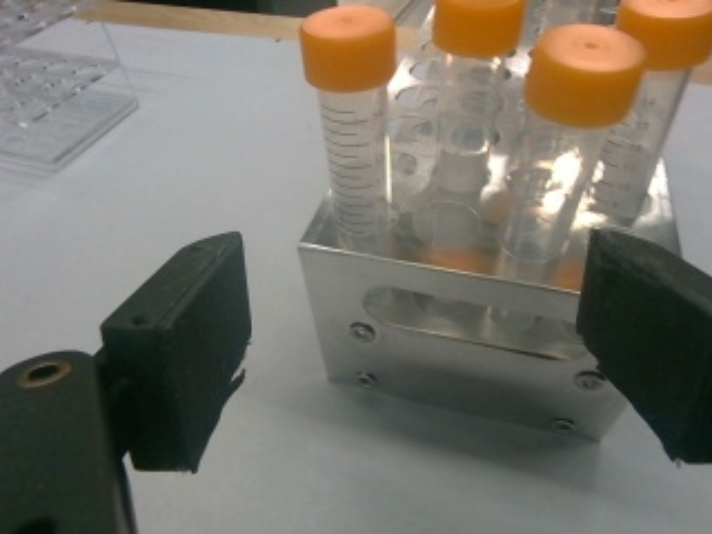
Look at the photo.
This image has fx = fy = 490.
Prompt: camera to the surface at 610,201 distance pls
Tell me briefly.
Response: Roughly 0.133 m from the viewpoint.

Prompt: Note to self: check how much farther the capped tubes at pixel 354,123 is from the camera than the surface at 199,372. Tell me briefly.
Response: 0.034 m behind.

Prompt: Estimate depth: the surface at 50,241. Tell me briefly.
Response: Around 0.256 m.

